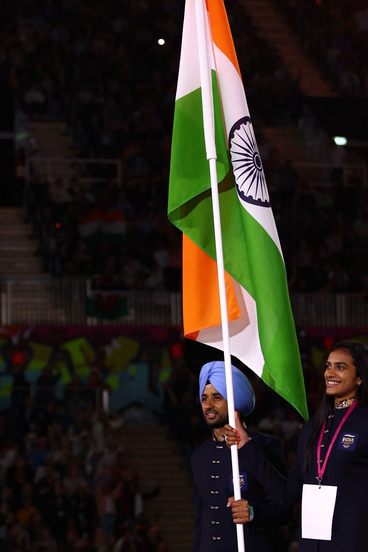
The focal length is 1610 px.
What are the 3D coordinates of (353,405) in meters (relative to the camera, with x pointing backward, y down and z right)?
(-7.31, 0.59, 0.77)

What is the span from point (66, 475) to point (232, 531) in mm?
15053

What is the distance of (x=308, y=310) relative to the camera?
26.3 metres

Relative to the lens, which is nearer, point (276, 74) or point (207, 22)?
point (207, 22)

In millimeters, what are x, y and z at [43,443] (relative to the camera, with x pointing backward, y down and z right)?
(-22827, 2372, -1990)

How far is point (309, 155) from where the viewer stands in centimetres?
3238

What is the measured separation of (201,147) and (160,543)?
13715 millimetres

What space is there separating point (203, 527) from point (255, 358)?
2.94ft

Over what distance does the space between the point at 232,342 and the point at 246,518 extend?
3.82 ft

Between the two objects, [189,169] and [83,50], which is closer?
[189,169]

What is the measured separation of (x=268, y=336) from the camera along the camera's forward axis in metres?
7.91

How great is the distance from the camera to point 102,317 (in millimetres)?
25753

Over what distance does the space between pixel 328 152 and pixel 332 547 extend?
984 inches

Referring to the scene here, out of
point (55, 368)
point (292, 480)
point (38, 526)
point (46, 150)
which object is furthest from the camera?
point (46, 150)

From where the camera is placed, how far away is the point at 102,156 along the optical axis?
3032cm

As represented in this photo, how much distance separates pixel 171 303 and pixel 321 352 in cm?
255

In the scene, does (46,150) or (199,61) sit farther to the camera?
(46,150)

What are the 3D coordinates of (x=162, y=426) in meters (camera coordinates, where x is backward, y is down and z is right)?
(-25.82, 2.41, -0.34)

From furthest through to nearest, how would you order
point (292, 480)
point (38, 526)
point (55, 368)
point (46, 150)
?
point (46, 150)
point (55, 368)
point (38, 526)
point (292, 480)

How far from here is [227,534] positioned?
24.5 ft

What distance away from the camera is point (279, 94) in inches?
1332

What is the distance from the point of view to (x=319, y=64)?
36.4 metres

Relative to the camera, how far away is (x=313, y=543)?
713 cm
